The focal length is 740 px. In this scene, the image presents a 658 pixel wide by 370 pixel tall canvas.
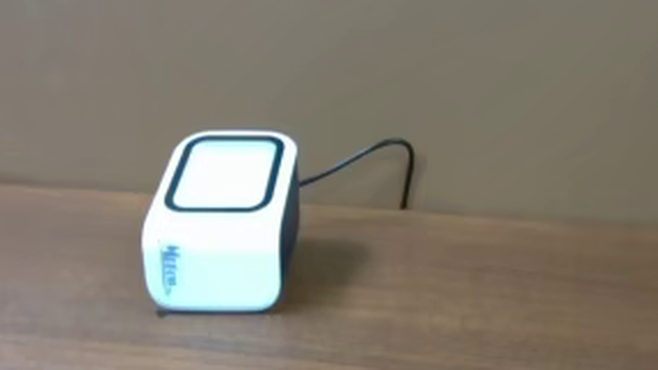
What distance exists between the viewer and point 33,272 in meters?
0.584

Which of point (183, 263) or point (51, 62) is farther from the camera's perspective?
point (51, 62)

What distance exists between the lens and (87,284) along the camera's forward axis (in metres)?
0.563

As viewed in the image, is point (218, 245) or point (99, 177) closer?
point (218, 245)

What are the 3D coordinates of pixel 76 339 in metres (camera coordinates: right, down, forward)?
(-0.156, 0.098, 0.494)

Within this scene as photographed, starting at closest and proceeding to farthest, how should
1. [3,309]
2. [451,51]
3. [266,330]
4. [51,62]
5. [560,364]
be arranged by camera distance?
1. [560,364]
2. [266,330]
3. [3,309]
4. [451,51]
5. [51,62]

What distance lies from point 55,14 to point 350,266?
33.9cm

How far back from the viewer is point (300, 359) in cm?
45.4

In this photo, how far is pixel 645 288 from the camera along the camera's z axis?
1.633 feet

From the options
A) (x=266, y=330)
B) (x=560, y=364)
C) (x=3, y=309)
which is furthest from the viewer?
(x=3, y=309)

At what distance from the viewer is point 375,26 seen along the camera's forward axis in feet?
1.976

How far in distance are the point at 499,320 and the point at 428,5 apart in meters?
0.256

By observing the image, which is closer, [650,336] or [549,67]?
[650,336]

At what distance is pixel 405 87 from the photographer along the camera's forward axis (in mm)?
614

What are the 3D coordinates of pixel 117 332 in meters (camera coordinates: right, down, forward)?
(-0.132, 0.095, 0.499)

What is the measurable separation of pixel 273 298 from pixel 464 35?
0.254 m

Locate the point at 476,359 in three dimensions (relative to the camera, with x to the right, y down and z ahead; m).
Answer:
(0.090, 0.106, 0.438)

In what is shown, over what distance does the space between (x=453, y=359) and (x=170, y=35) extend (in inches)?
14.85

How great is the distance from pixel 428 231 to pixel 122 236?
0.815ft

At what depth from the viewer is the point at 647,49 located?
1.782 feet

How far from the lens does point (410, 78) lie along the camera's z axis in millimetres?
610

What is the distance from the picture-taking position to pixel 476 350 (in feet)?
1.462

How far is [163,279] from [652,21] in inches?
15.63
